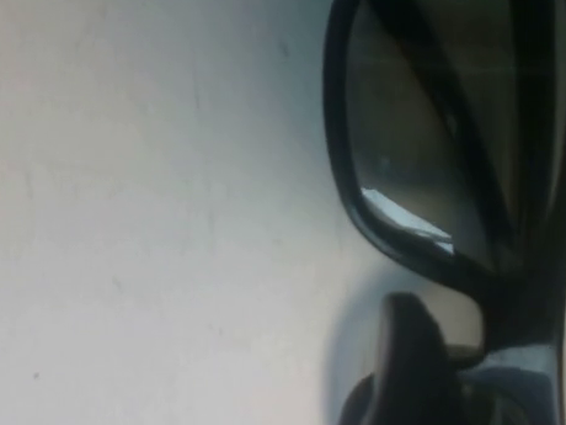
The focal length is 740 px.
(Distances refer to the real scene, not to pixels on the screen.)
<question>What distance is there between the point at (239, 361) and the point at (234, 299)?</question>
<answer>About 0.015 m, straight-line.</answer>
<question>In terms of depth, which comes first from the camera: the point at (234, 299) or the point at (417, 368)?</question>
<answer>The point at (417, 368) is closer to the camera.</answer>
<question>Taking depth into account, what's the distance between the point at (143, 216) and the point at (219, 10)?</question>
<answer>About 0.046 m.</answer>
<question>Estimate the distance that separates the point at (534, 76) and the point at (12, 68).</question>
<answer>My estimate is 0.102 m.</answer>
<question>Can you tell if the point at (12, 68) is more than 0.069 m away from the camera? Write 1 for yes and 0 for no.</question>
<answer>1</answer>
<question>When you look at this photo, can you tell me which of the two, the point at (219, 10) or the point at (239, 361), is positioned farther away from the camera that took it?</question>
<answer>That's the point at (239, 361).</answer>
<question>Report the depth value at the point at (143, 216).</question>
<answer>The camera is 0.160 m from the point at (143, 216).</answer>
